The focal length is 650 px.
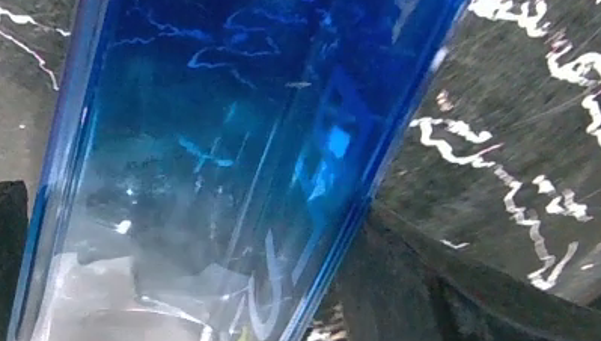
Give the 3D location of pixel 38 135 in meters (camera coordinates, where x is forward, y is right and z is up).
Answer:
(0.164, -0.069, 0.009)

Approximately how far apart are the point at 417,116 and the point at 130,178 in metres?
0.088

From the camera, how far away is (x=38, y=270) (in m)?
0.142

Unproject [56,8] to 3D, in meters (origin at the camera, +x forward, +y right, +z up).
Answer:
(0.146, -0.058, 0.039)

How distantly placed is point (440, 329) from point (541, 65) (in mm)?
119

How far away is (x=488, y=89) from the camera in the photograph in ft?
0.620

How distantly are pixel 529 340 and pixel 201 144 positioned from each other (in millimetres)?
80

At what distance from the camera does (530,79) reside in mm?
190

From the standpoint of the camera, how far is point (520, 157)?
205mm

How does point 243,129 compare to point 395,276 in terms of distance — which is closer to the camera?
point 395,276

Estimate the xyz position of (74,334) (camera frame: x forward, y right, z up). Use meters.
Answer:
(0.149, -0.053, -0.038)

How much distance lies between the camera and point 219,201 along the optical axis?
14.0 cm

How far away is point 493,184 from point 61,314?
13.1cm

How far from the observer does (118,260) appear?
143 millimetres

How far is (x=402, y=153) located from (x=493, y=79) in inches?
1.24

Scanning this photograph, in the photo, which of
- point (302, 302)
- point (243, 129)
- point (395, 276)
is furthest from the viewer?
point (302, 302)

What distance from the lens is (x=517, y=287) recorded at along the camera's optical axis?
96mm

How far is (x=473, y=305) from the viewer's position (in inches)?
3.36

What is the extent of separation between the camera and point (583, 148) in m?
0.209

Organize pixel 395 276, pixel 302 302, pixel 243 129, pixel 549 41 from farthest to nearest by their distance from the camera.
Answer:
pixel 549 41 > pixel 302 302 > pixel 243 129 > pixel 395 276

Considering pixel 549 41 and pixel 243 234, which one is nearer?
pixel 243 234

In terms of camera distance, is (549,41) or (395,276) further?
(549,41)

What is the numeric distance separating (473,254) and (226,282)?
0.103m
